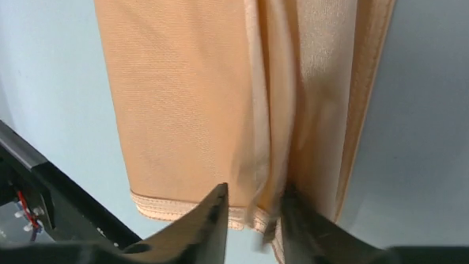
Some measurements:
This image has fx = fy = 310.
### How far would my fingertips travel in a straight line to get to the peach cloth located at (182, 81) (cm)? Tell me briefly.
The distance from the fingertips to the peach cloth located at (182, 81) is 6.5 cm.

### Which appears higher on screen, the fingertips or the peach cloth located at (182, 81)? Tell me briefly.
The peach cloth located at (182, 81) is higher in the camera image.

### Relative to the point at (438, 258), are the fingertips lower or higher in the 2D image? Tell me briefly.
In the 2D image, the fingertips appear higher than the point at (438, 258).

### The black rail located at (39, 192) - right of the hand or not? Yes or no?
No

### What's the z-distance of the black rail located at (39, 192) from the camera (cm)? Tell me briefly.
Measured from the camera, the black rail located at (39, 192) is 38.1 cm away.

